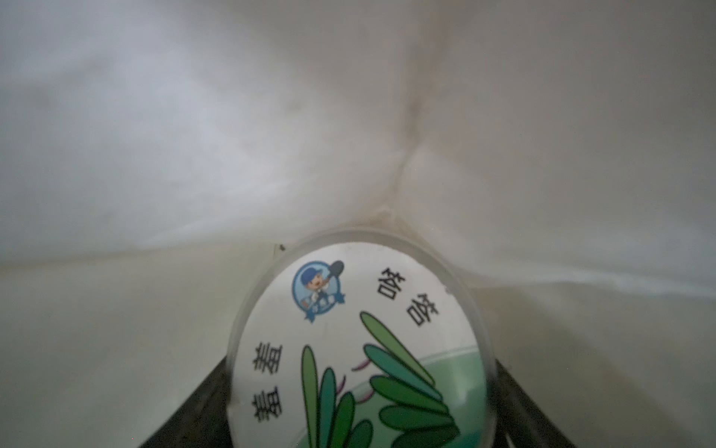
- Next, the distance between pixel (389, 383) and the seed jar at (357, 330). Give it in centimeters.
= 1.6
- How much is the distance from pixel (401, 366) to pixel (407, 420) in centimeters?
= 1.2
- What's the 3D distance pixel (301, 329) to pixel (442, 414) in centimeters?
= 4.4
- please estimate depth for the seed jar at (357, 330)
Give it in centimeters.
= 7.5
